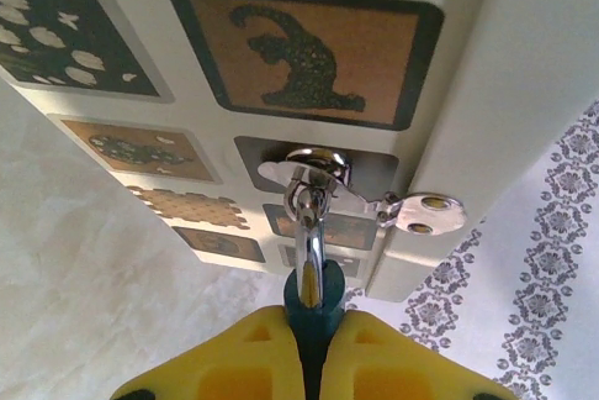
where's the padlock @ (311, 258) from the tool tip, lateral vertical and depth
I need it in mm. Number only. Positive means right and up and forward. 0, 22, -3
